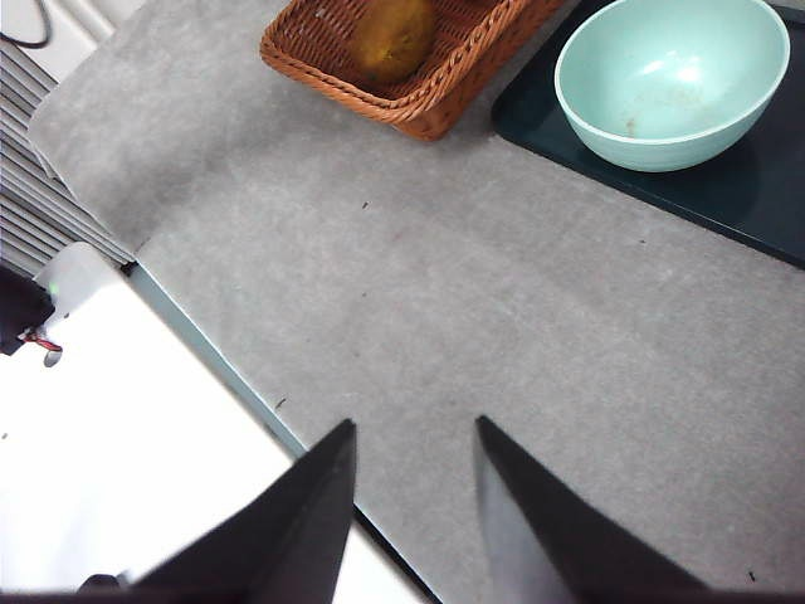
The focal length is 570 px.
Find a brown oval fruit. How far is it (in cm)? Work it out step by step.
Pixel: (393, 37)
Edge pixels: (351, 42), (432, 42)
Apparent size = 432 - 351 = 81 px
Physical size ≈ 6.1 cm
Distance from the camera = focal length * physical size / apparent size = 570 * 6.1 / 81 = 42.9 cm
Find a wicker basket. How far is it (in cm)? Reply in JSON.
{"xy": [442, 95], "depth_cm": 36.9}
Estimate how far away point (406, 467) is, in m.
0.326
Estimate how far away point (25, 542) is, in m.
0.392
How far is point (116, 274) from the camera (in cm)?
48.7
